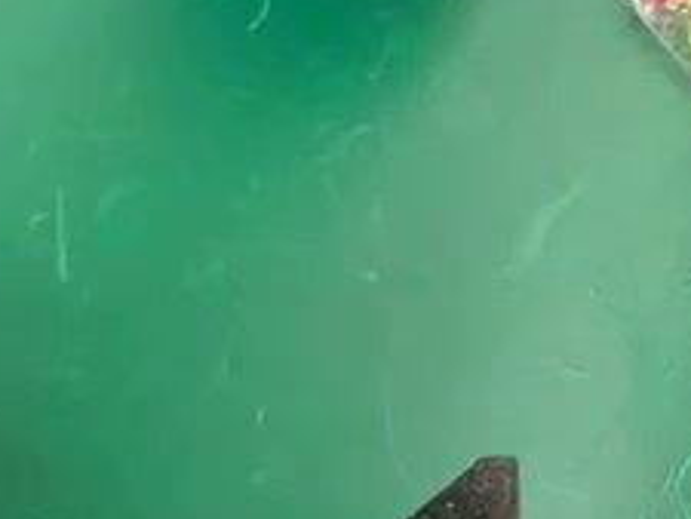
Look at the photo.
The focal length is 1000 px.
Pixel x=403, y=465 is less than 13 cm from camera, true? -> No
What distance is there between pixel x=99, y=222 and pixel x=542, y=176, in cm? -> 13.1
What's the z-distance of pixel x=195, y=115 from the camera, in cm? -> 31.3
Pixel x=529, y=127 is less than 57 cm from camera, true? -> Yes
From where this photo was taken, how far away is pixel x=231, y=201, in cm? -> 30.6
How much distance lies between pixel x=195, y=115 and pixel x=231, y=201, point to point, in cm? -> 2.9
